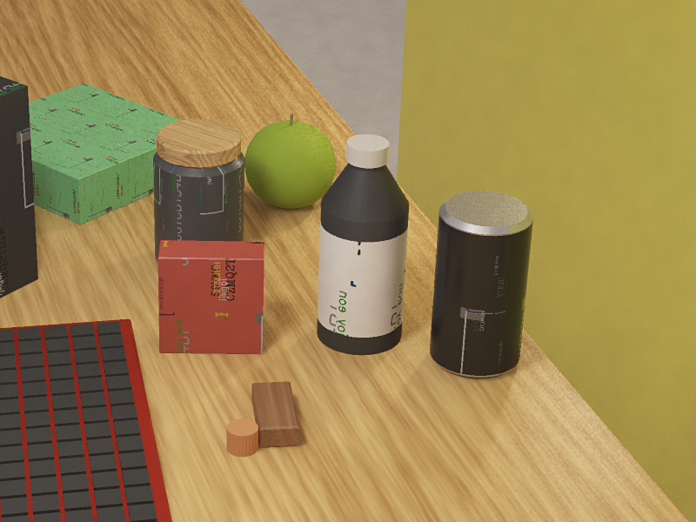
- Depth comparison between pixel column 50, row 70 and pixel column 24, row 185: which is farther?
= pixel column 50, row 70
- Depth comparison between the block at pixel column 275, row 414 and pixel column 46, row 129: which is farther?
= pixel column 46, row 129
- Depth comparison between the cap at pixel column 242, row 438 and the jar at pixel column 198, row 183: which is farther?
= jar
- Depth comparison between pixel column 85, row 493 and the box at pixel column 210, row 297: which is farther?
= box at pixel column 210, row 297
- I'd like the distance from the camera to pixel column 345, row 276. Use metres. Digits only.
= 1.22
